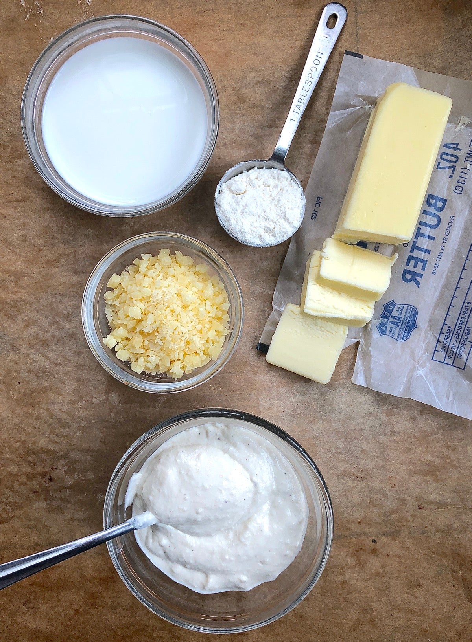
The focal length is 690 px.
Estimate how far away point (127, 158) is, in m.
0.33
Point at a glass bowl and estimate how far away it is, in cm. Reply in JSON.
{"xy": [229, 601], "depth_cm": 32.2}
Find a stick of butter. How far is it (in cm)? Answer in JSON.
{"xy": [393, 166], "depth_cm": 32.5}
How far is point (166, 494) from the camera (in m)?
0.30
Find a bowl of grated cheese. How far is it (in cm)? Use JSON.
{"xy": [163, 312], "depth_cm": 31.7}
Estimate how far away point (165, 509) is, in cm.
29.9
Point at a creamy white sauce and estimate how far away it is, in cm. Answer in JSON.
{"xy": [219, 509], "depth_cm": 29.7}
